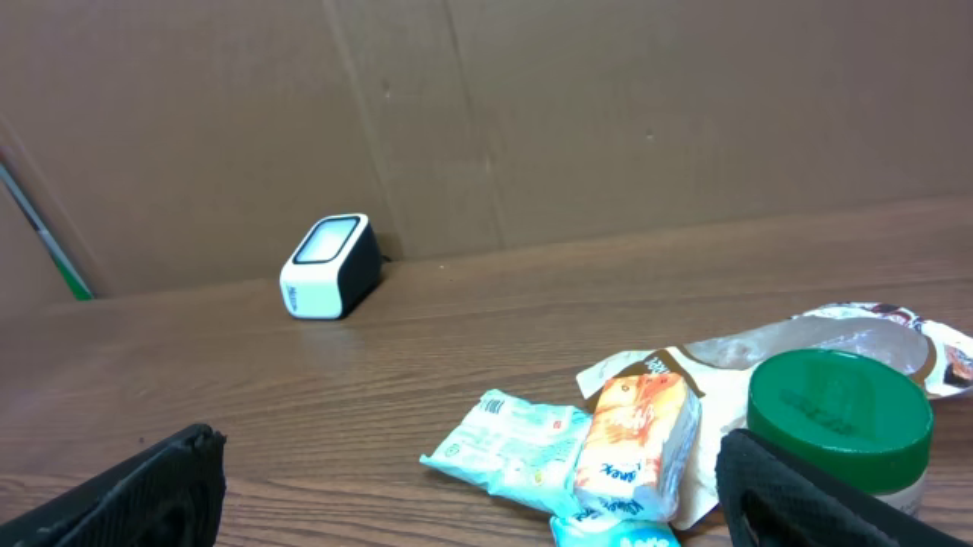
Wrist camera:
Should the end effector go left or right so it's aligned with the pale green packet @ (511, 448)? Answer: Right.
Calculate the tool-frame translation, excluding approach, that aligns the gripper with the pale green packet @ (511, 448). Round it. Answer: Right by 1 inch; down by 6 inches.
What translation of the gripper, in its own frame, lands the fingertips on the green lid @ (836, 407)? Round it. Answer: You'd move 6 inches right, 3 inches down and 4 inches forward.
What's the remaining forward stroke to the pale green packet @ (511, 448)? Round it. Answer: Approximately 6 inches.
